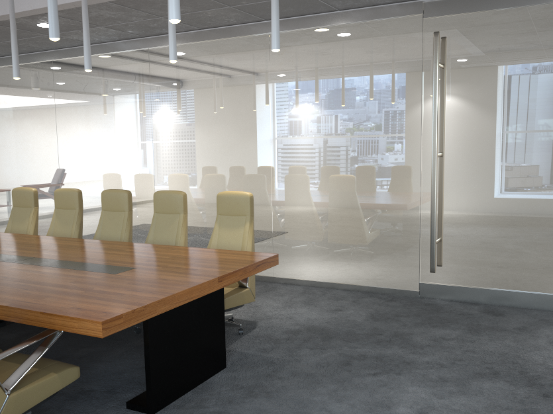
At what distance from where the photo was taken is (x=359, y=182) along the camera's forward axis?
741 cm

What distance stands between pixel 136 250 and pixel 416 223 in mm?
3386

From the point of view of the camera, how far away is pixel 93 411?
4180 mm

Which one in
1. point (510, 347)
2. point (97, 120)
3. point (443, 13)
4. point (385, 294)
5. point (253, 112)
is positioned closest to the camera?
point (510, 347)

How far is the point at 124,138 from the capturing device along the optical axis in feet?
29.6

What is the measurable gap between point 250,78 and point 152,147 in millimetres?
1937

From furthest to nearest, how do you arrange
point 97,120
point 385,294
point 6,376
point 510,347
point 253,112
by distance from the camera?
point 97,120 → point 253,112 → point 385,294 → point 510,347 → point 6,376

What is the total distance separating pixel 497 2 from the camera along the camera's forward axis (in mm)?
6514

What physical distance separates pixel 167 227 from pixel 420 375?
10.5ft

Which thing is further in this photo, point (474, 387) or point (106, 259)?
point (106, 259)

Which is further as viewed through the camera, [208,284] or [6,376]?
[208,284]

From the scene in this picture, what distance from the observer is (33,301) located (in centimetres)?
382

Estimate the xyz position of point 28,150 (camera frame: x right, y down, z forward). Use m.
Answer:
(-4.28, -0.98, 10.02)

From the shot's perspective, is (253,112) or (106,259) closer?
(106,259)

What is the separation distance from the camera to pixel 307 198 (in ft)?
25.4

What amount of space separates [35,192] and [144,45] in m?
2.72

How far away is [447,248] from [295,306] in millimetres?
1939

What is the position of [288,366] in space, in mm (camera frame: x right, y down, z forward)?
(102, 1369, 5027)

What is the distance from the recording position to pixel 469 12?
6.66 meters

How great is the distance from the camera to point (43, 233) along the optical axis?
33.0 feet

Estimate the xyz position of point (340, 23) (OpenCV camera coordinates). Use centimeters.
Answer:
(78, -225, 728)

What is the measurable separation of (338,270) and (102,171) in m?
4.18

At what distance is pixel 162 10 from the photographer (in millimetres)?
6954
